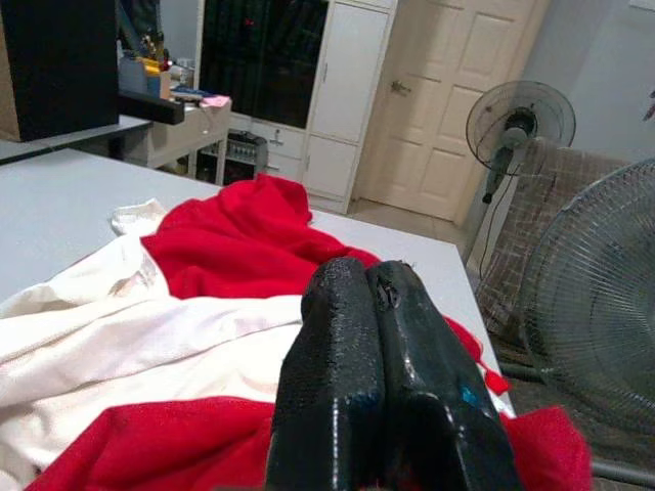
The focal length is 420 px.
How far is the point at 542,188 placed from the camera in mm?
878

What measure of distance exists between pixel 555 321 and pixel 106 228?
726mm

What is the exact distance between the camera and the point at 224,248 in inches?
13.22

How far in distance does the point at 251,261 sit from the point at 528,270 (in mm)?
589

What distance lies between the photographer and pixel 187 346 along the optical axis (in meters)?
0.253

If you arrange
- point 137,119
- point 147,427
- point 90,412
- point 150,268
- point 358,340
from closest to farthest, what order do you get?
1. point 358,340
2. point 147,427
3. point 90,412
4. point 150,268
5. point 137,119

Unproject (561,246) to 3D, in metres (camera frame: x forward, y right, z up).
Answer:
(0.679, 0.379, 0.002)

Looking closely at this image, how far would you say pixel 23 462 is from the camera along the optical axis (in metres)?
0.208

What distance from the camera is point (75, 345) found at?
0.740 feet

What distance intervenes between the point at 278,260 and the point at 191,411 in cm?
16.7

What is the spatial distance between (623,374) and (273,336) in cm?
68.5

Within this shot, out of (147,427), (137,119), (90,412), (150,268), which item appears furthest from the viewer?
(137,119)

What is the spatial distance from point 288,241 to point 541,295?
0.530 m

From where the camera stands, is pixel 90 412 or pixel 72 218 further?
pixel 72 218

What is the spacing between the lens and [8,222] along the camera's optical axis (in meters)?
0.459

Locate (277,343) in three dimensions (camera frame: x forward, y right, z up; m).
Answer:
(0.265, -0.034, -0.061)

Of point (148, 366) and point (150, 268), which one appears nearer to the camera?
point (148, 366)

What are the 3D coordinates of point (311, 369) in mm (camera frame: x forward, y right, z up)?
(61, -3, -18)

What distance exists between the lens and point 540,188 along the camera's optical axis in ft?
2.888

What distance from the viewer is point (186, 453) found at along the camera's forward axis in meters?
0.168

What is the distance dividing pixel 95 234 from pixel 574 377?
31.43 inches

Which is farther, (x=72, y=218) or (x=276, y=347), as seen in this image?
(x=72, y=218)

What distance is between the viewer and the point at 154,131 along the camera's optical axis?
3.270 feet
